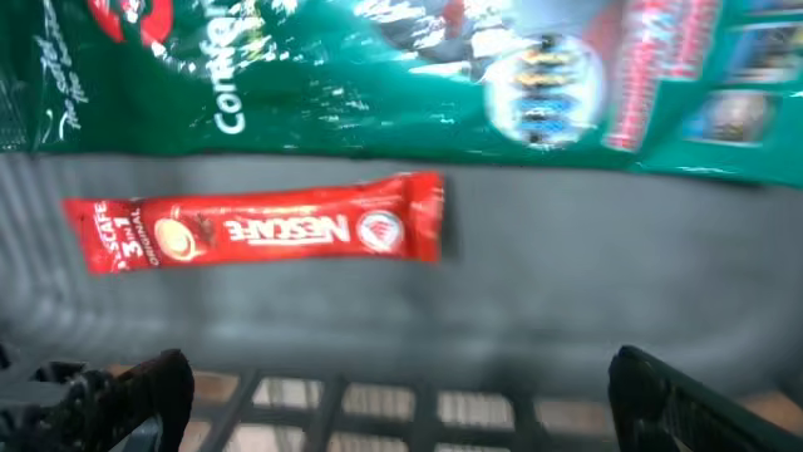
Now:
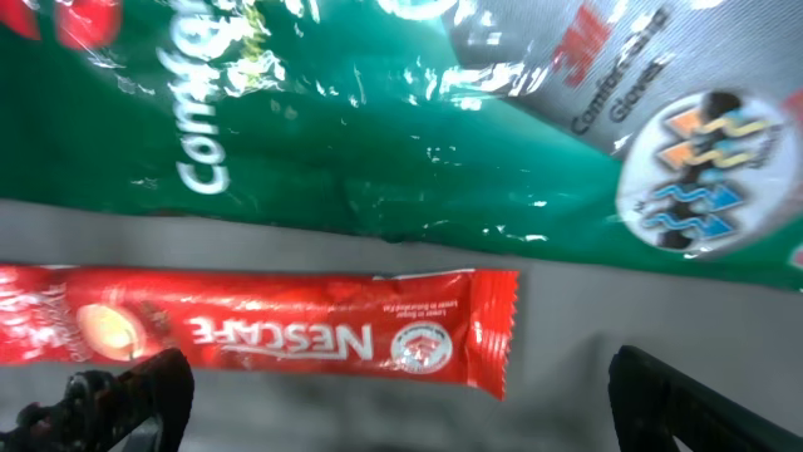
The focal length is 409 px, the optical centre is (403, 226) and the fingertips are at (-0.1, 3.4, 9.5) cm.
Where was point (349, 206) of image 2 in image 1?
[323, 134]
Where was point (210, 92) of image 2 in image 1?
[229, 64]
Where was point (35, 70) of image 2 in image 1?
[122, 61]
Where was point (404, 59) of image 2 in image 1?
[346, 33]
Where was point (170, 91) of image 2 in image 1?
[206, 65]
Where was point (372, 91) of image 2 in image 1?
[328, 55]
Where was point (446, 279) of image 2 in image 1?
[391, 180]
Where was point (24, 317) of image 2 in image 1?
[118, 234]
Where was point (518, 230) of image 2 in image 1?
[433, 140]
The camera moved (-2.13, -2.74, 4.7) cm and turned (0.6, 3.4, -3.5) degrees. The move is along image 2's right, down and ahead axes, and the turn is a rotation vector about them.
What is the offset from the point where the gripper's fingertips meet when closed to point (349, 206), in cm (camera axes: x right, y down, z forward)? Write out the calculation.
In image 1: (323, 134)
Lens distortion: small
Without the rotation = (323, 134) rotated by (-0.6, -3.4, 3.5) degrees = (303, 132)
Shift in y = 132 - 206 = -74 px
Pixels from centre = 132 - 226 = -94 px
Depth = (focal length * move down - pixels from centre * move ahead) / shift = (409 * (-2.74) - (-94) * 4.7) / (-74) = (-1120.66 - (-441.8)) / (-74) = -678.86 / (-74) = 9.2 cm
Right of the camera = (x - centre x) * depth / focal length = (349 - 403) * 9.2 / 409 = -1.2 cm
Down from the camera = (y - centre y) * depth / focal length = (206 - 226) * 9.2 / 409 = -0.4 cm
Offset = (right, down, depth) - fingertips = (-1.2, -0.4, 9.2) - (-0.1, 3.4, 9.5) = (-1.1, -3.8, -0.3) cm
Between the fingers? no
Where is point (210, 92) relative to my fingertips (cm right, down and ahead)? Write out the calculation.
In image 1: (229, 64)
Lens distortion: small
Without the rotation = (229, 64) rotated by (-0.6, -3.4, 3.5) degrees = (211, 53)
Shift in y = 53 - 92 = -39 px
Pixels from centre = 53 - 226 = -173 px
Depth = (focal length * move down - pixels from centre * move ahead) / shift = (409 * (-2.74) - (-173) * 4.7) / (-39) = (-1120.66 - (-813.1)) / (-39) = -307.56 / (-39) = 7.9 cm
Right of the camera = (x - centre x) * depth / focal length = (210 - 403) * 7.9 / 409 = -3.7 cm
Down from the camera = (y - centre y) * depth / focal length = (92 - 226) * 7.9 / 409 = -2.6 cm
Offset = (right, down, depth) - fingertips = (-3.7, -2.6, 7.9) - (-0.1, 3.4, 9.5) = (-3.6, -6.0, -1.6) cm
Between the fingers? no
